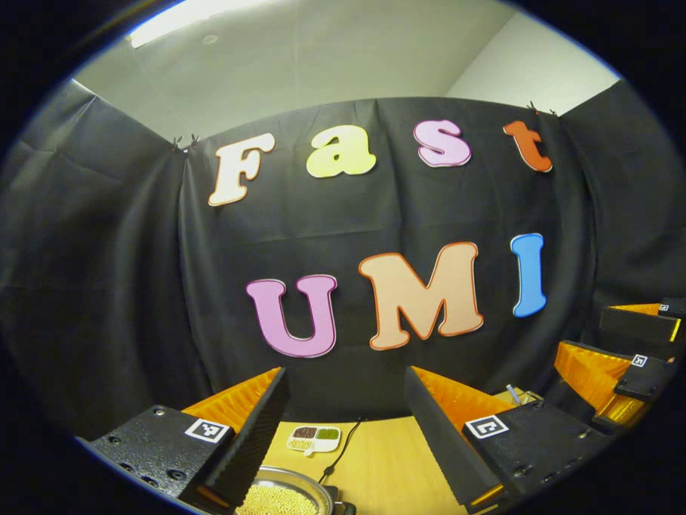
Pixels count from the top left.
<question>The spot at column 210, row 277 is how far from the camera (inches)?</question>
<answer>The camera is 31.0 inches from the spot at column 210, row 277.</answer>
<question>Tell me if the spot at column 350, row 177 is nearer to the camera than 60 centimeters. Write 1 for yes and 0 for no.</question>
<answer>0</answer>
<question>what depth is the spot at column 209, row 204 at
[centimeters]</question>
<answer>Depth: 84.5 centimeters.</answer>
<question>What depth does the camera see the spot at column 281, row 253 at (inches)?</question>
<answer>I'd estimate 29.8 inches.</answer>
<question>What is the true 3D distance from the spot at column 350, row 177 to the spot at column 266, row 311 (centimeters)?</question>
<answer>approx 57.0 centimeters</answer>
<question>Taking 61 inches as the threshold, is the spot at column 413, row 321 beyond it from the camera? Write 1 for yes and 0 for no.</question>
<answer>0</answer>
